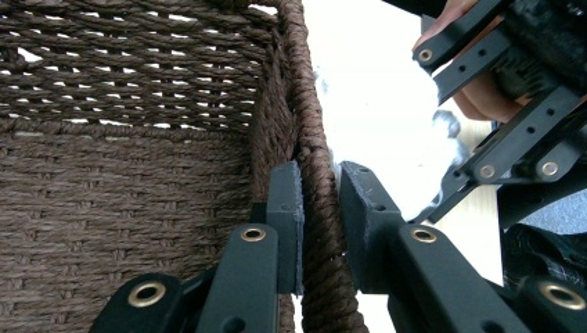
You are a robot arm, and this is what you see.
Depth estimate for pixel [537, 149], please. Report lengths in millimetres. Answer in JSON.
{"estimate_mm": 121}
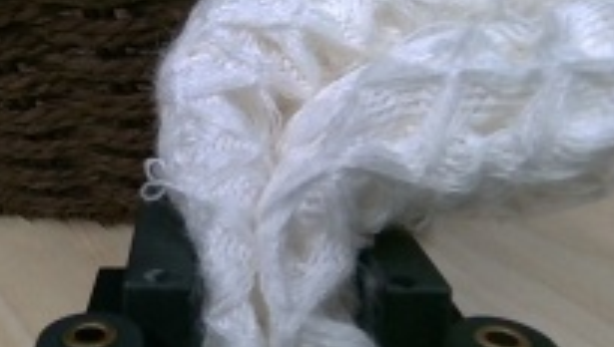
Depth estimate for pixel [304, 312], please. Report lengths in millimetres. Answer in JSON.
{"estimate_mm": 78}
